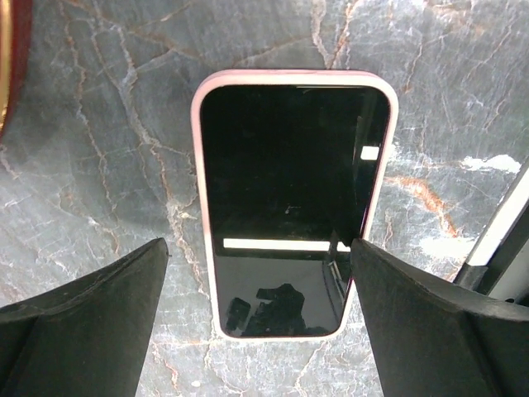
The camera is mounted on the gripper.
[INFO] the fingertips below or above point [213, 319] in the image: above
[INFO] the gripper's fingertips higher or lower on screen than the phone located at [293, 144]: lower
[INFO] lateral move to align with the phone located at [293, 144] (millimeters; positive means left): -13
